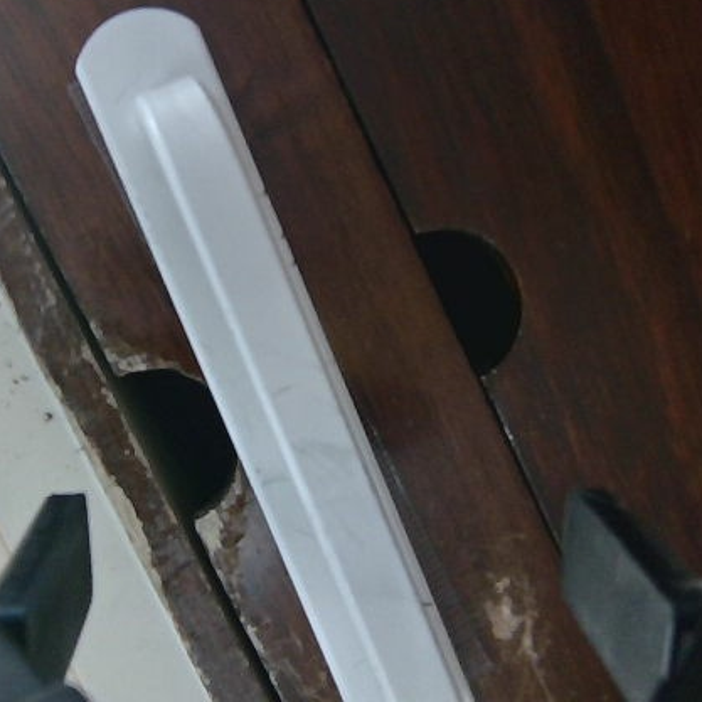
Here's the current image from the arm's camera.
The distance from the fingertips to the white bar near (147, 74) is 9.6 centimeters.
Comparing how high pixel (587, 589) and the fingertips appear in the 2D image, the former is lower.
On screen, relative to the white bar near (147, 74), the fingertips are lower.
